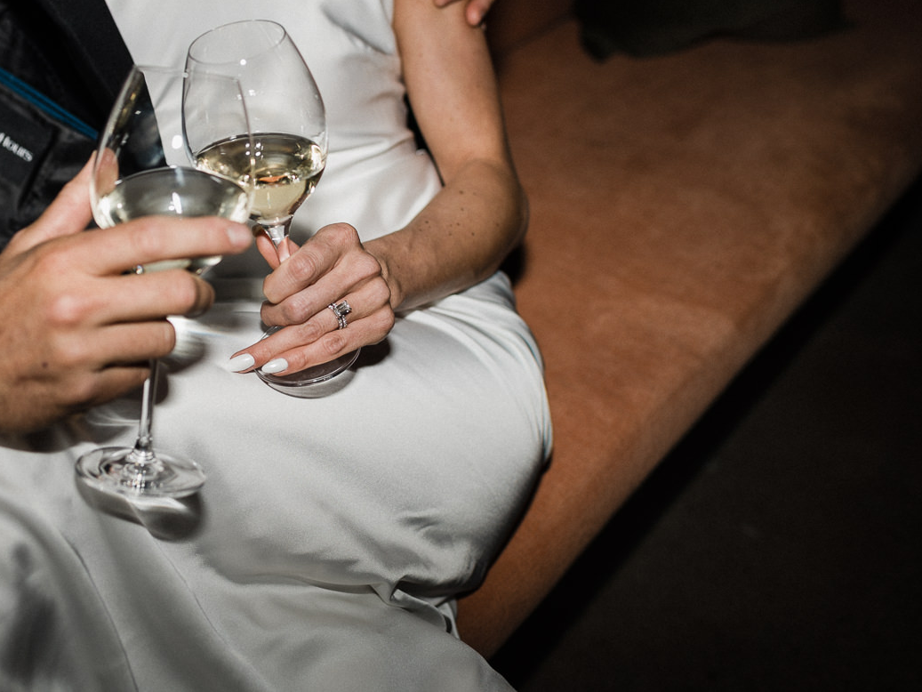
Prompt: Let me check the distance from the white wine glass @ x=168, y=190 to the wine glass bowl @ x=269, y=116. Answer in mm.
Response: 90mm.

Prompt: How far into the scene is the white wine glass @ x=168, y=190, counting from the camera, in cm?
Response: 61.2cm.

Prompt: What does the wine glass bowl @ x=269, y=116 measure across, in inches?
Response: 2.8in.

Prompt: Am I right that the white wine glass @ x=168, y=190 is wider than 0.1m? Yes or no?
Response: No.

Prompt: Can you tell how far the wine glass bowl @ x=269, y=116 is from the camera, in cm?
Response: 67.5cm.

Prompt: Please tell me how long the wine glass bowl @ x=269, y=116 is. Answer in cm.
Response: 12.0cm.

